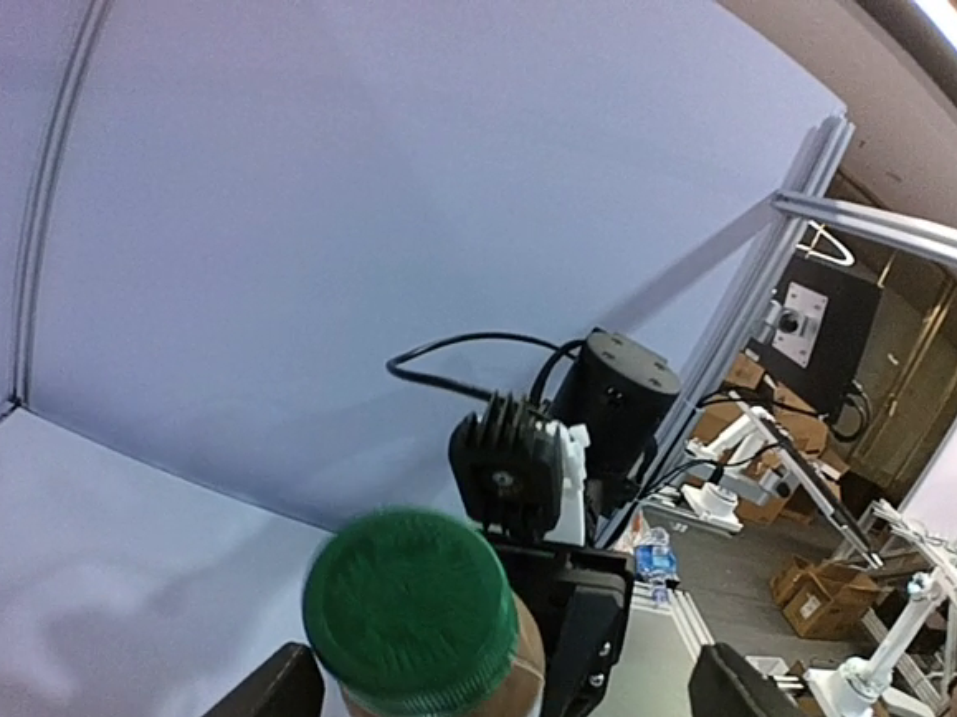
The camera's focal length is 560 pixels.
the small green cap L-R distance from jaws - left 0.017 metres
end effector to the small green cap axial - 0.005 metres
the small green cap vertical misalignment, end effector frame - up 0.010 metres
